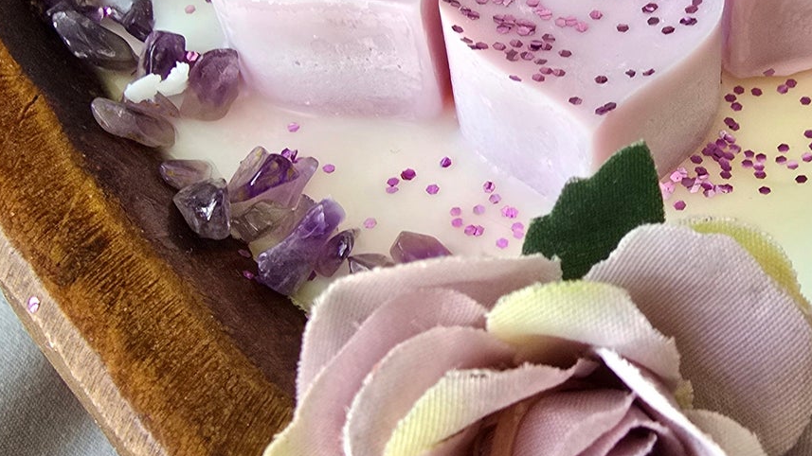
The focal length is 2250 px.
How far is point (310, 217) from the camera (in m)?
0.24
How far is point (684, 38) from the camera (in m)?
0.24
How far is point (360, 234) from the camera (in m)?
0.25
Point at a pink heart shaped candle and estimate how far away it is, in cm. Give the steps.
Position in the image: (584, 59)
Opposite edges: (453, 68), (717, 49)
Span in pixels = √((717 - 453)² + (68 - 49)²) = 265 px
Actual span ≈ 2.9 cm
Distance = focal length × actual span / span in pixels = 2250 × 2.9 / 265 = 24.6 cm
